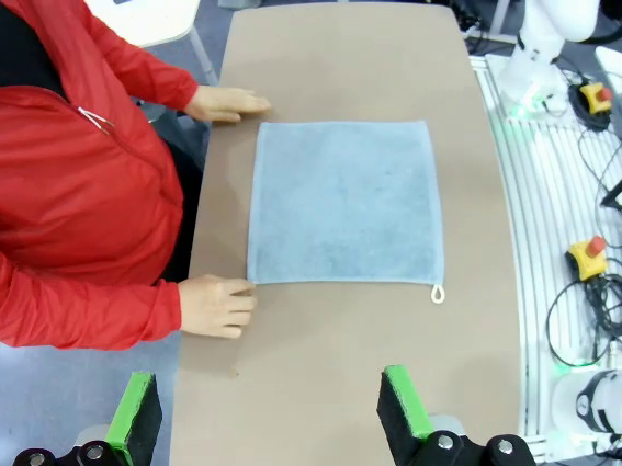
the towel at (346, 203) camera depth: 0.716m
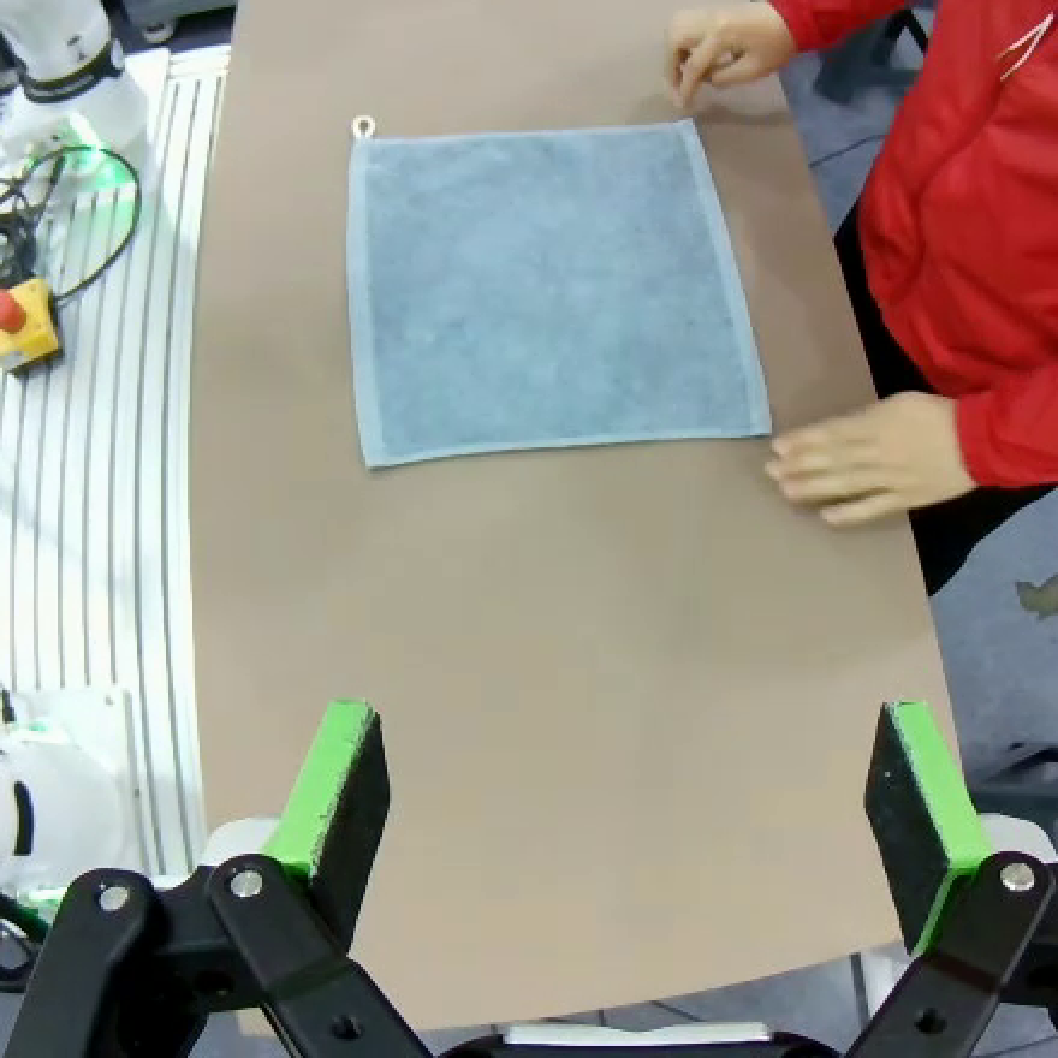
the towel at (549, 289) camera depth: 0.754m
